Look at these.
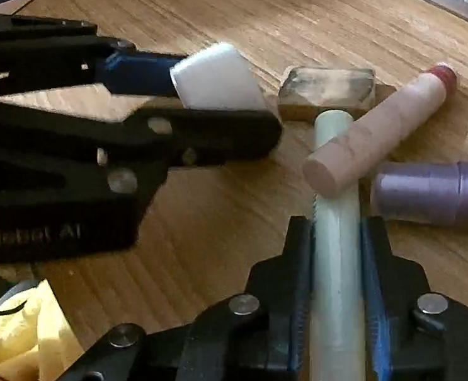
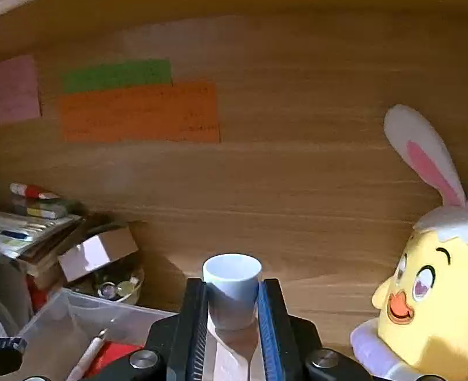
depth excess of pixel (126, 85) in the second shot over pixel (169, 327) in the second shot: 0.28 m.
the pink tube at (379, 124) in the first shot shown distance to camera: 0.12 m.
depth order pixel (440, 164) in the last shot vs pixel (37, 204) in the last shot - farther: Pixel (37, 204) in the last shot.
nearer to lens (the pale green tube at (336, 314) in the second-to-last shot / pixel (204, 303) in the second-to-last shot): The pale green tube at (336, 314) in the second-to-last shot.
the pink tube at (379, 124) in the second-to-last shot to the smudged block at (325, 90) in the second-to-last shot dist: 0.03 m.
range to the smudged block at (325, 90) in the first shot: 0.15 m.
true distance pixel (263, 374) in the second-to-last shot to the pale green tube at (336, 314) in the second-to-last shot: 0.04 m.
